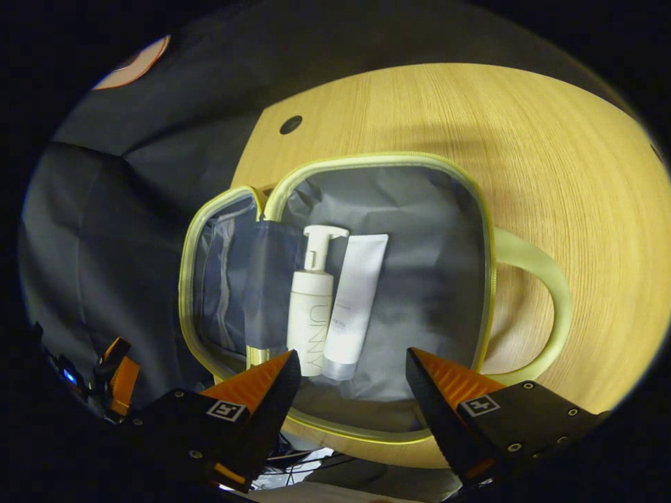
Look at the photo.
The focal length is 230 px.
Relative to the camera, the spot at pixel [372, 148] sits at a depth of 0.29 m.
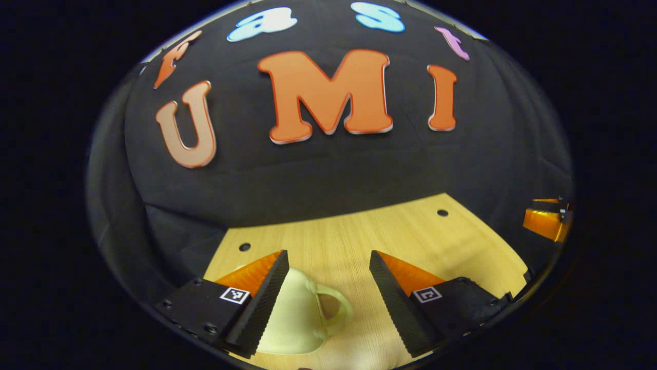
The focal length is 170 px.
Relative to the camera, the spot at pixel [329, 223] sits at a depth of 0.64 m.
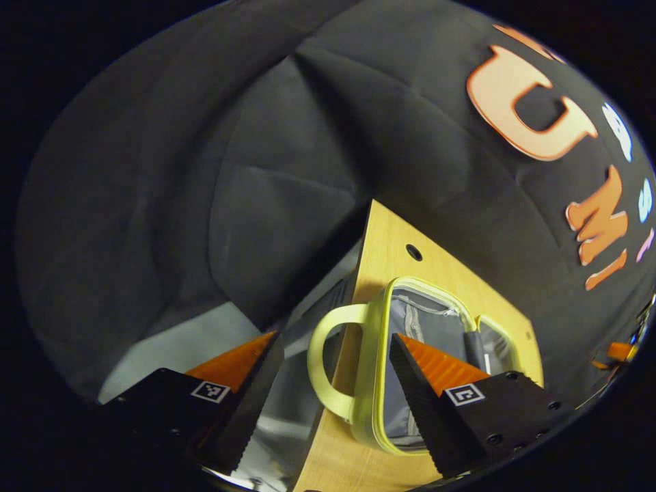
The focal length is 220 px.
Relative to the camera, the spot at pixel [243, 110] sits at a depth of 0.33 m.
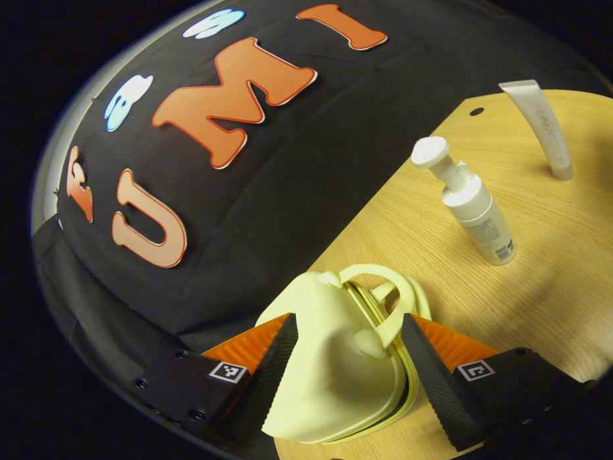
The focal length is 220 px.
Relative to the camera, the spot at pixel [249, 194] sits at a depth of 0.47 m.
